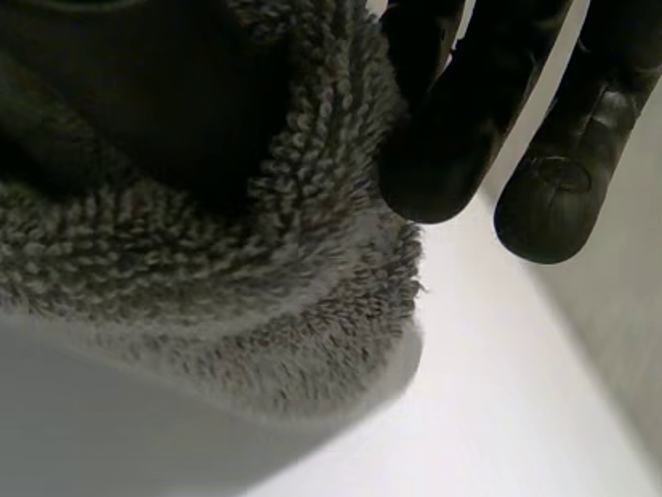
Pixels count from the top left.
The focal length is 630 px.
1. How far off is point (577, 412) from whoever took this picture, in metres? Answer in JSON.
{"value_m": 0.554}
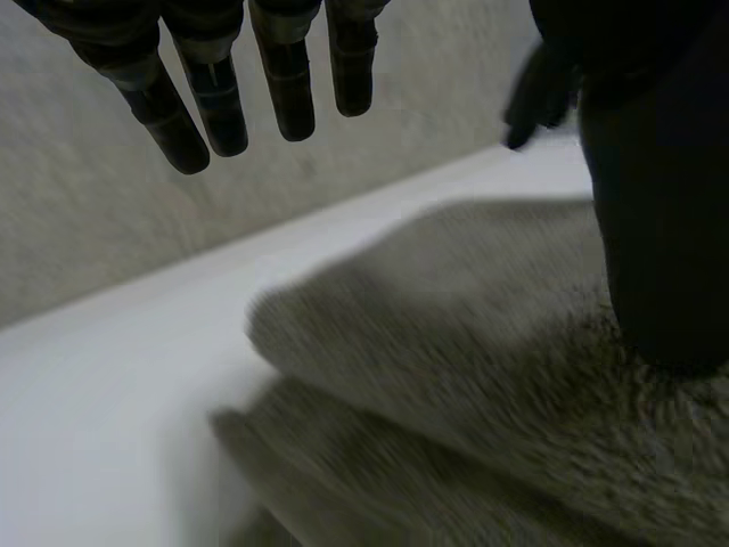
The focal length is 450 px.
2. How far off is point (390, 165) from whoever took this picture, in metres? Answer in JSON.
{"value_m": 0.785}
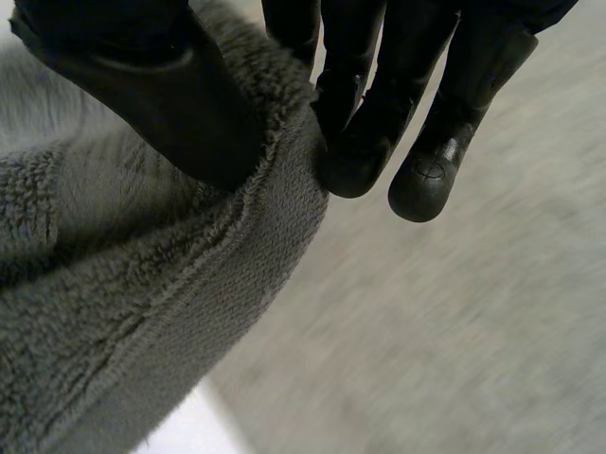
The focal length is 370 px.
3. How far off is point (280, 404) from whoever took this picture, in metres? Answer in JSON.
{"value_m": 0.536}
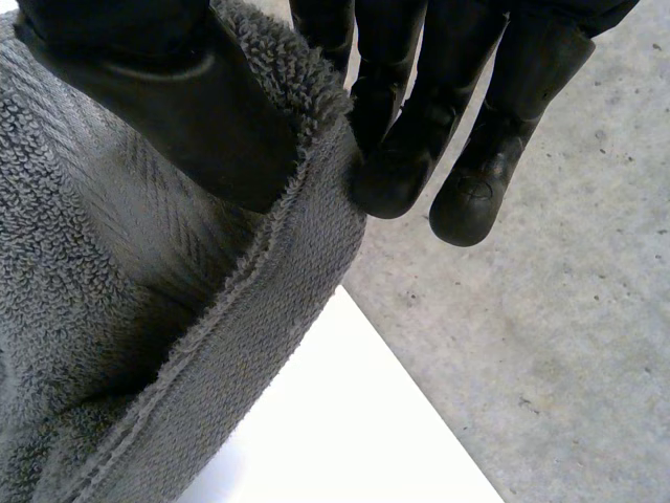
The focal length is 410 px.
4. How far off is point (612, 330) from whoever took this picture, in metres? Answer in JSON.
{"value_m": 0.509}
